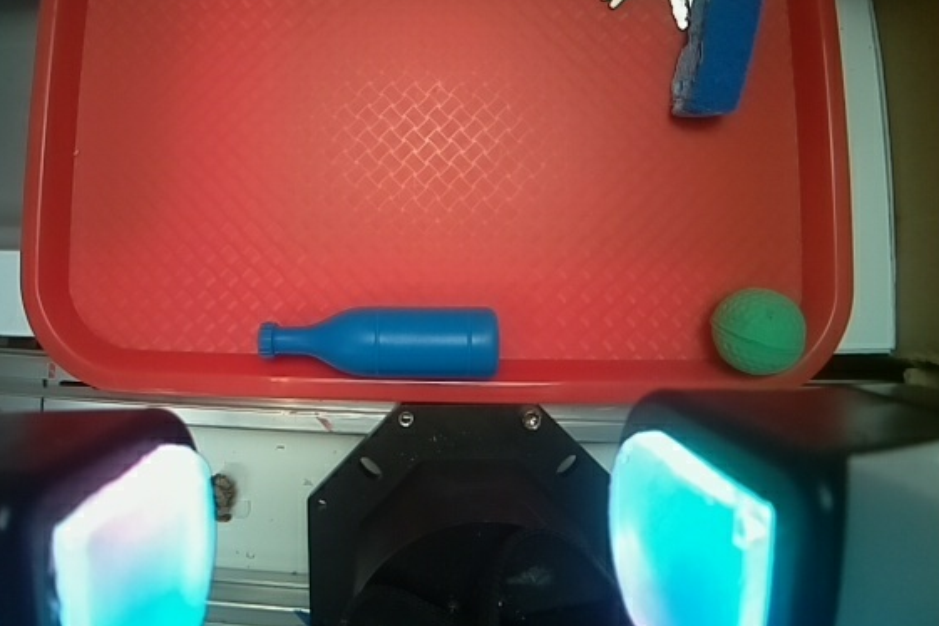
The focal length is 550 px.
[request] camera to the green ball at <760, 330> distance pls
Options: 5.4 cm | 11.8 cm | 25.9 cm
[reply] 25.9 cm
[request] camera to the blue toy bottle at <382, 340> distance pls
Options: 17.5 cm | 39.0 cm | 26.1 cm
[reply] 26.1 cm
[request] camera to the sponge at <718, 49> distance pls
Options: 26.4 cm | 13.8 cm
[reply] 26.4 cm
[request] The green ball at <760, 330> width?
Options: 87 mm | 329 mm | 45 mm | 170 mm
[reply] 45 mm
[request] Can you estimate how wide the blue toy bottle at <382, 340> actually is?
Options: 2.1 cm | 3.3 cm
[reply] 3.3 cm
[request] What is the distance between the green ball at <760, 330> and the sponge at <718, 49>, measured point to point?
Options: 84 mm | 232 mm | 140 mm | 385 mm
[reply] 140 mm
